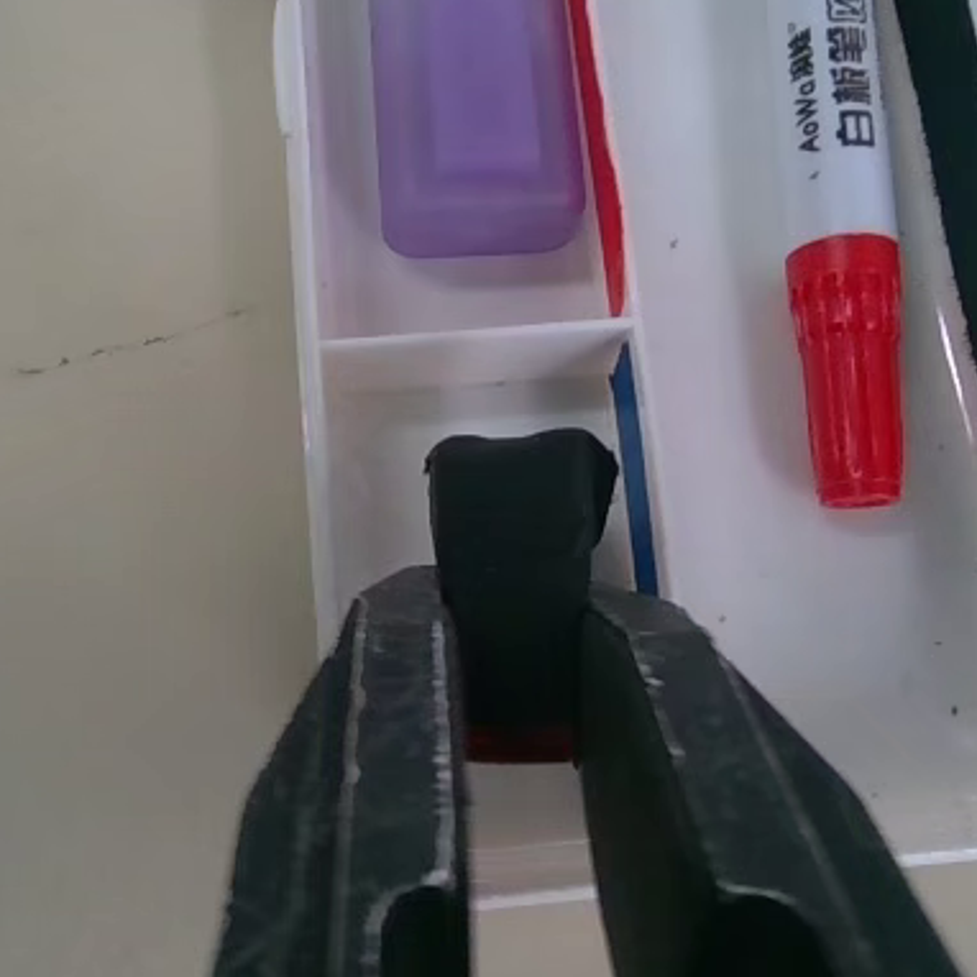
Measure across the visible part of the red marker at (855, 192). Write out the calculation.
Actual size ≈ 1.2 cm
Opposite edges: (788, 197), (893, 190)
Size in the image = √((893 − 788)² + (197 − 190)²) = 105 px
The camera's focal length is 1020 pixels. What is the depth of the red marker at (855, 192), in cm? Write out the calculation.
Distance = focal length × actual size ÷ size in the image = 1020 × 1.2 ÷ 105 = 11.7 cm
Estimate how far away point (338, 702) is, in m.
0.073
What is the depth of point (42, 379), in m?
0.128
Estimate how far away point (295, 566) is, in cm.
12.3
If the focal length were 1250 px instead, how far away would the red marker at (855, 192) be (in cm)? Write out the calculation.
Distance = focal length × actual size ÷ size in the image = 1250 × 1.2 ÷ 105 = 14.3 cm
